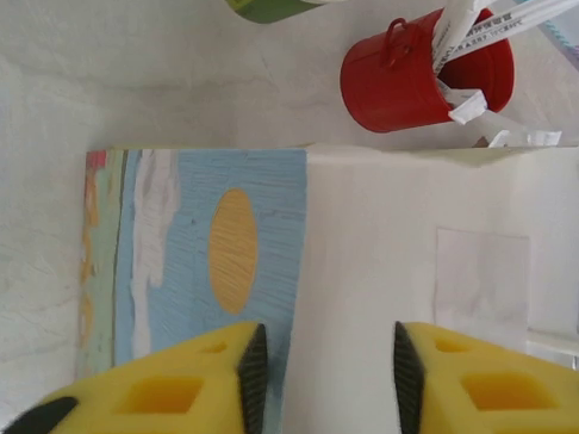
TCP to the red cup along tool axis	0.30 m
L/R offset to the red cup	right 0.05 m
